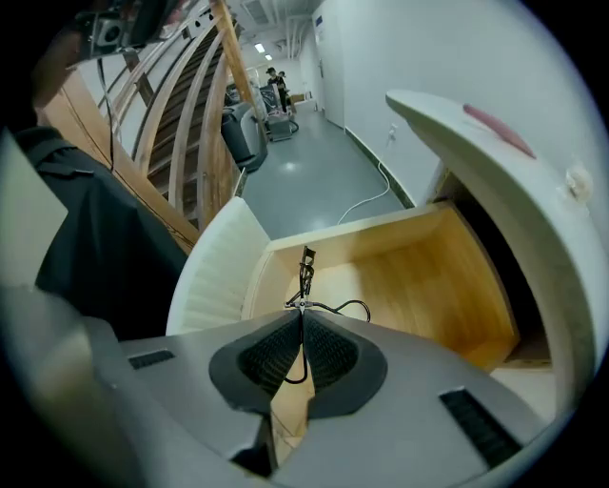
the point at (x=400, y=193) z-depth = 39 inches.
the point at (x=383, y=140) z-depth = 40 inches.
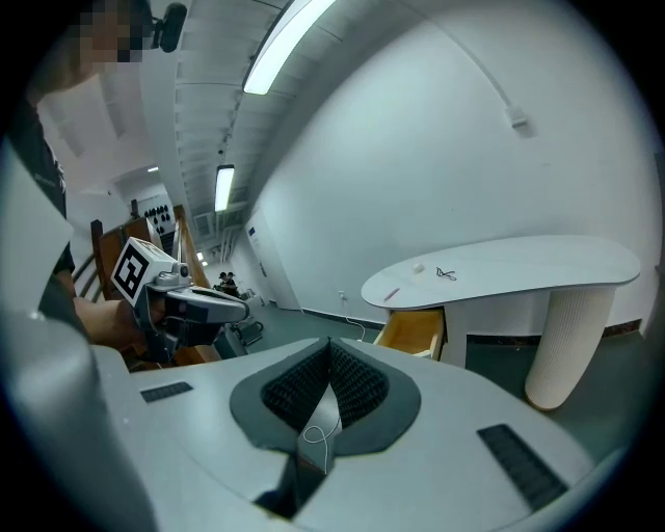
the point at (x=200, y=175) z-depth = 65 inches.
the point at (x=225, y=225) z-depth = 135 inches.
